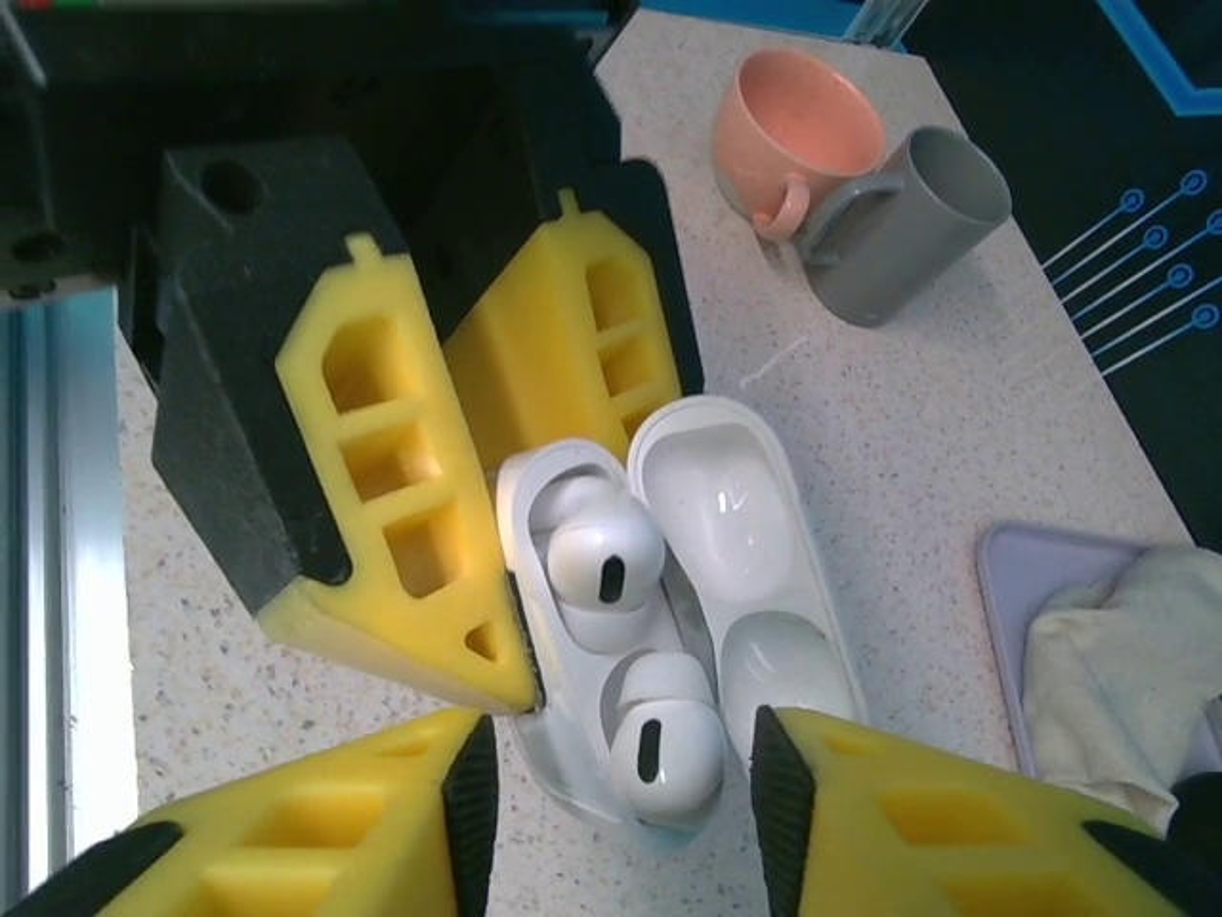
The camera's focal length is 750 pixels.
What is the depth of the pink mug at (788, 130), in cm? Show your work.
Real size ≈ 12.2 cm
Edges: (720, 186), (849, 82)
Size in the image = √((849 - 720)² + (186 - 82)²) = 166 px
Distance = focal length × real size / size in the image = 750 × 12.2 / 166 = 55.1 cm
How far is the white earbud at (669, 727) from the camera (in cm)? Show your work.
Real size ≈ 2.2 cm
Edges: (669, 652), (669, 826)
Size in the image = 826 - 652 = 174 px
Distance = focal length × real size / size in the image = 750 × 2.2 / 174 = 9.5 cm
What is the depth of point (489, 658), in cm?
9.8
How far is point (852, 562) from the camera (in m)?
0.449
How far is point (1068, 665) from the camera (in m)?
0.432
